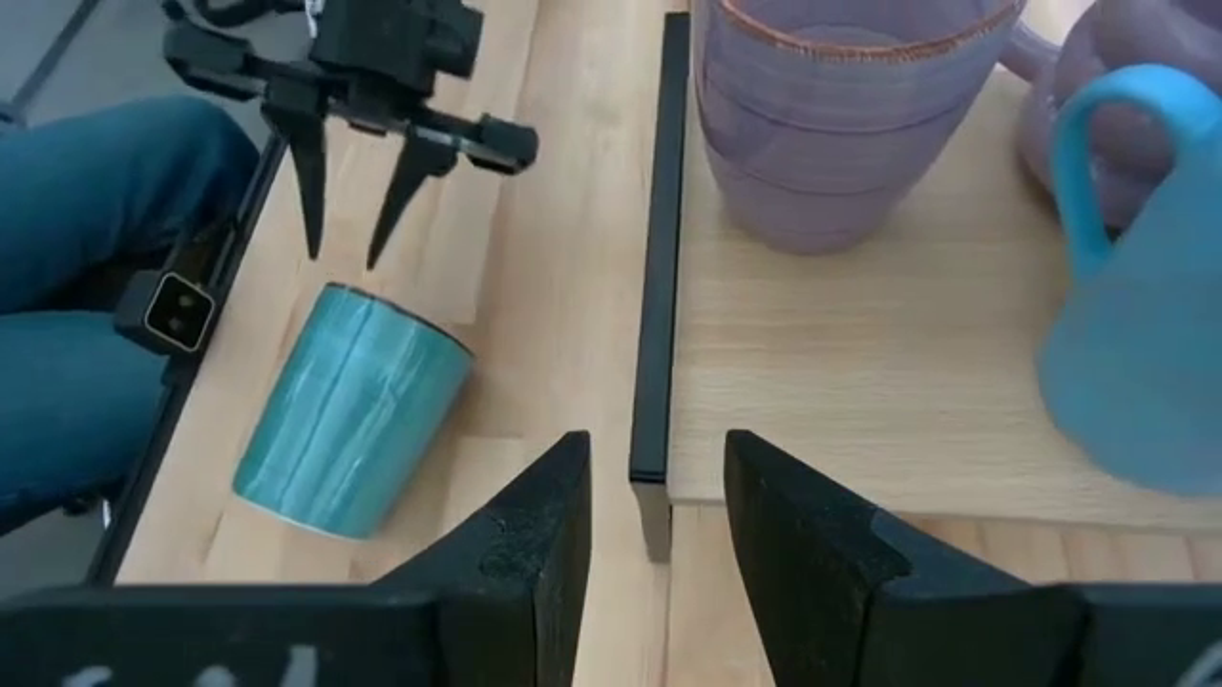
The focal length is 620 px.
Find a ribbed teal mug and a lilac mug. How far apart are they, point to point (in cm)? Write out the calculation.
Ribbed teal mug: pixel (375, 371), depth ≈ 31.4 cm
Lilac mug: pixel (837, 83), depth ≈ 16.3 cm
Gap in the image plane ≈ 19.6 cm
Depth gap = 31.4 − 16.3 = 15.1 cm
Distance = √(gap in the image plane² + depth gap²) = √(19.6² + 15.1²) = 24.7 cm
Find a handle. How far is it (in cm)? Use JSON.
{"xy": [1152, 86], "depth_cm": 15.5}
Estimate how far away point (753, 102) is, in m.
0.18
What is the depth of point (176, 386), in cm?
41.8
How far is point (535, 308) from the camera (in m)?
0.42
